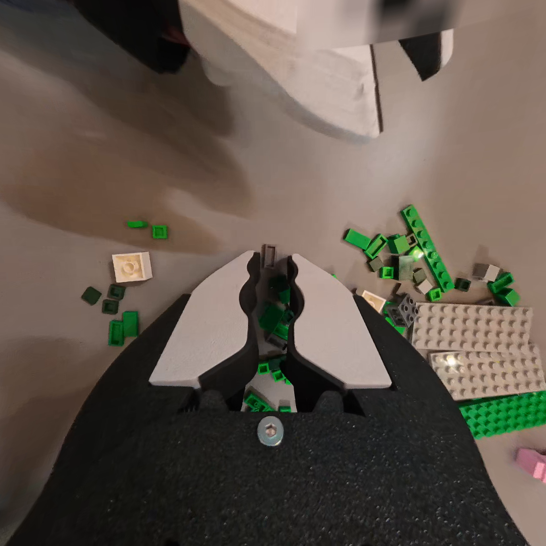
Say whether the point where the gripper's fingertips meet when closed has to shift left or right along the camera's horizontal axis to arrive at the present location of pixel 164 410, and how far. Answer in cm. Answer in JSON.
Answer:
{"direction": "left", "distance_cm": 2.7}

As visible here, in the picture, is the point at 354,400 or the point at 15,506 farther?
the point at 15,506

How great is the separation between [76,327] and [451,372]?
0.249m

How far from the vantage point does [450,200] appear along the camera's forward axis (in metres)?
0.151

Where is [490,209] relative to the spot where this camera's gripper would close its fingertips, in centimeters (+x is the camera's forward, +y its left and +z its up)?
(1.0, -14.5, 3.3)

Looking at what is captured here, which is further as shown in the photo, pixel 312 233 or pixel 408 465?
pixel 312 233

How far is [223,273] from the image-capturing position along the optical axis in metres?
0.106

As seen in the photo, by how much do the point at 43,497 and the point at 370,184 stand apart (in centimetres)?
17.7

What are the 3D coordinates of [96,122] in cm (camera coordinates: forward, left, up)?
(13.0, 10.0, 8.5)

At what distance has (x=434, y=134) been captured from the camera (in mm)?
144

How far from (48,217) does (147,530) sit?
165 mm

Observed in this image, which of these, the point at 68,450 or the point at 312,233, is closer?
the point at 68,450

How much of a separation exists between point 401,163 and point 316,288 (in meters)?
0.110

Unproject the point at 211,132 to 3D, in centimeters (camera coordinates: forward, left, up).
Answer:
(13.5, 3.6, 8.3)

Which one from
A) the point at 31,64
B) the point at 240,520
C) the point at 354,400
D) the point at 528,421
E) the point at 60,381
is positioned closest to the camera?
the point at 240,520

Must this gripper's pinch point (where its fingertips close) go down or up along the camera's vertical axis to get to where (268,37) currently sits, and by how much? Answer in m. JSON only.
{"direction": "up", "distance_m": 0.040}

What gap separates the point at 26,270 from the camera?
13.7 cm

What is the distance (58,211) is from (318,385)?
16.9cm

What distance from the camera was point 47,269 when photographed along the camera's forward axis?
13.8cm

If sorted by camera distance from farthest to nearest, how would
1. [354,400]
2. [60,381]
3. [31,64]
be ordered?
[60,381]
[31,64]
[354,400]

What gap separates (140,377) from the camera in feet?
0.208

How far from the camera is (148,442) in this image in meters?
0.047

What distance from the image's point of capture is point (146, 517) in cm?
3.8

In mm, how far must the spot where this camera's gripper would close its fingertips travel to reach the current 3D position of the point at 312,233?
30

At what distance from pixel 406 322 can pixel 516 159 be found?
0.130m

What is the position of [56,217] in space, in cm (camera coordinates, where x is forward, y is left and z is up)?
(13.4, 12.7, 3.3)

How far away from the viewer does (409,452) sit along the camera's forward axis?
0.152 feet
